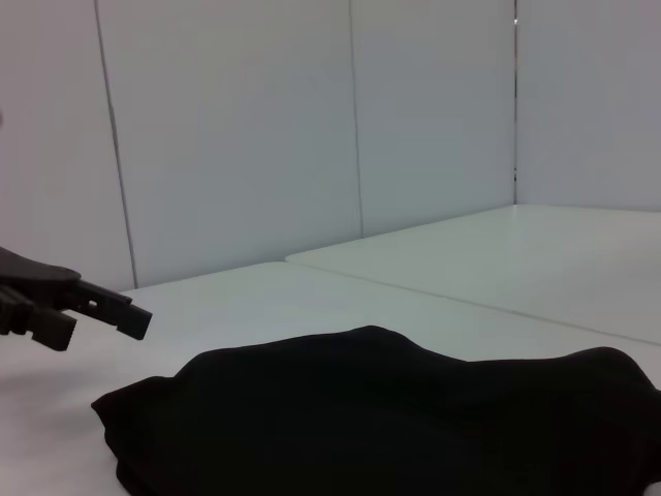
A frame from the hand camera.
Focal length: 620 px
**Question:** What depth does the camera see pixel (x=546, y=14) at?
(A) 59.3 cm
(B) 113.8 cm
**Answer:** B

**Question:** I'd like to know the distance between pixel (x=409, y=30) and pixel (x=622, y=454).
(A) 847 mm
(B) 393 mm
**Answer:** A

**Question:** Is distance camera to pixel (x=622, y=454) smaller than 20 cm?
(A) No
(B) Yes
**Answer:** A

